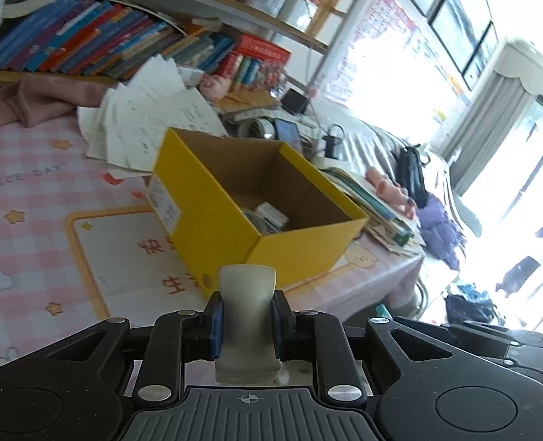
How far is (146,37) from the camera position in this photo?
655mm

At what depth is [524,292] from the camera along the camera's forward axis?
9.655 ft

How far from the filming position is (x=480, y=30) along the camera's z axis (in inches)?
78.06

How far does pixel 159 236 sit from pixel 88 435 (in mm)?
385

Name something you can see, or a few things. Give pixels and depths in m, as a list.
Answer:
- pale beige block (247, 311): 0.126 m
- pink cloth (32, 101): 0.452 m
- yellow cardboard box (232, 207): 0.330 m

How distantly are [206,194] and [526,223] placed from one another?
13.461 ft

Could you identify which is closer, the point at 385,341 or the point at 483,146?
the point at 385,341

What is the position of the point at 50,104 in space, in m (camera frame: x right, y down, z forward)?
(-0.413, -0.221, 0.480)

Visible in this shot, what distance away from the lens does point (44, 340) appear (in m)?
0.224

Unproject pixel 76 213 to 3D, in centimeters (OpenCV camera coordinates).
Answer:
(-24.8, -0.9, 36.1)

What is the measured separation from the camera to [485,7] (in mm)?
1780

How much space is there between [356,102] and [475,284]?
2.441m

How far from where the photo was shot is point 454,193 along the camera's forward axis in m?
3.085

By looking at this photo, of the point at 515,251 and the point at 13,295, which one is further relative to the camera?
the point at 515,251

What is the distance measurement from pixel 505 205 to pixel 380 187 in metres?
3.455

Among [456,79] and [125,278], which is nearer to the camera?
[125,278]

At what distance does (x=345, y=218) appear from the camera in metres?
0.501

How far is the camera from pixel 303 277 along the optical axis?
1.527 feet
